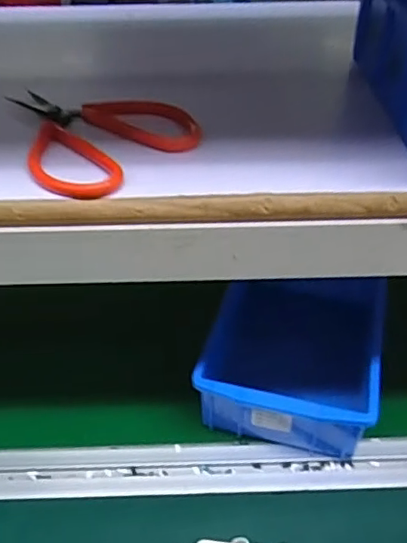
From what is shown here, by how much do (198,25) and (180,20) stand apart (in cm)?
1.6

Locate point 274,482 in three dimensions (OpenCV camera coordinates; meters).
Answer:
(0.054, 0.160, 0.438)

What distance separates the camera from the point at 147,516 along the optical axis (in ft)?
1.42

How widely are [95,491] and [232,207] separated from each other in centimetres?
25.2

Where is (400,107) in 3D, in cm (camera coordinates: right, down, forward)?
(11.5, -9.6, 35.1)

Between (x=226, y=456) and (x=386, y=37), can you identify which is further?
(x=226, y=456)

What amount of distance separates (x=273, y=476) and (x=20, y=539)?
194mm

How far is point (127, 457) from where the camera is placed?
449mm

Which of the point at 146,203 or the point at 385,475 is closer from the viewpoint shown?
the point at 146,203

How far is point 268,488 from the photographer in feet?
1.43

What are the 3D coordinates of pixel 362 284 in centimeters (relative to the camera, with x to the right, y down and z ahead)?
(15.2, 1.3, 56.1)

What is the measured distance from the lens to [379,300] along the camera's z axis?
0.49m

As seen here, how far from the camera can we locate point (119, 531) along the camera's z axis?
0.43 metres

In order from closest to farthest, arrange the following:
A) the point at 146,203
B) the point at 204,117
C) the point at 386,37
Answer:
the point at 146,203 < the point at 386,37 < the point at 204,117

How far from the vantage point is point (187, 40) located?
1.708 feet

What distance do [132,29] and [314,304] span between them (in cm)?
30.6

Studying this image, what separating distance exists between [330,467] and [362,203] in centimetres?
22.9

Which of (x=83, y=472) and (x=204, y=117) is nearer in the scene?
(x=83, y=472)

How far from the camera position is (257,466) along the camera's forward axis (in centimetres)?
44.5

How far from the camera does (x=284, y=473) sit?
44.2 centimetres

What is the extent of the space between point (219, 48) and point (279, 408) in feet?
1.01

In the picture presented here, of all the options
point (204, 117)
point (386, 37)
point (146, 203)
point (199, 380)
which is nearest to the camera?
point (146, 203)

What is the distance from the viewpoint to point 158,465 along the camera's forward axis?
1.455 ft
